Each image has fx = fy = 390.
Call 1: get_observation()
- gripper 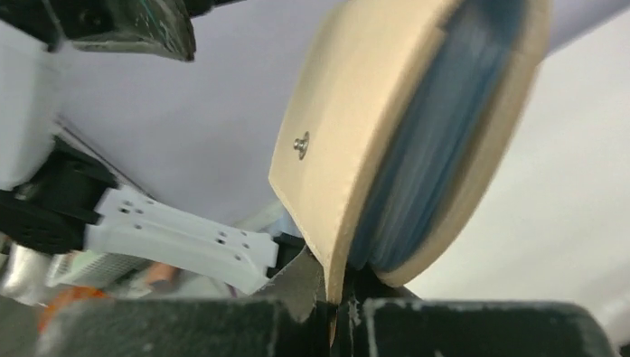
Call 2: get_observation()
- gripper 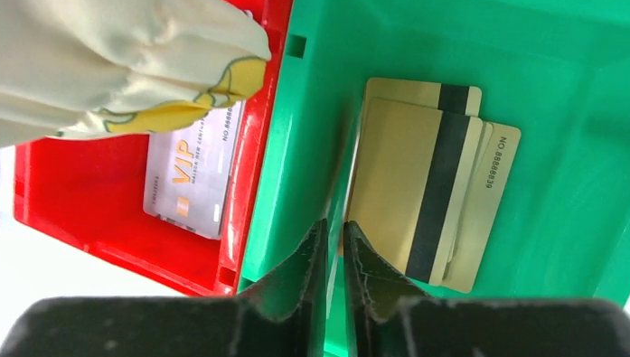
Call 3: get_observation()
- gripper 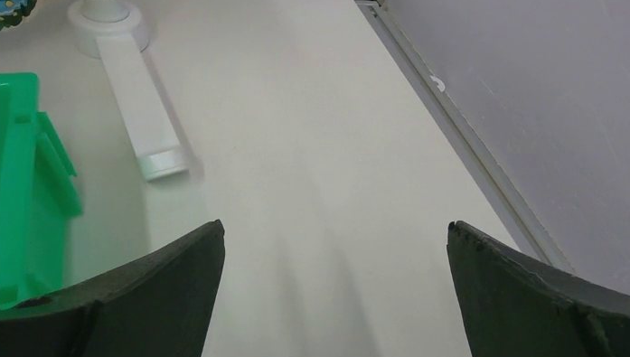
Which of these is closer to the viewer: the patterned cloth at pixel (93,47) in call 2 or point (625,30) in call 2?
the patterned cloth at pixel (93,47) in call 2
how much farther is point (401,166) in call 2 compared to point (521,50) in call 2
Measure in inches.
1.2 inches behind.
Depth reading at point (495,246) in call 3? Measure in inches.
Roughly 4.2 inches.
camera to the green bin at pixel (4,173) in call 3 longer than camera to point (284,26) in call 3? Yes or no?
no
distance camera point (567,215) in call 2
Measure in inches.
Its depth is about 5.7 inches.
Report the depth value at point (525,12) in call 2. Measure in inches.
4.3 inches or so.
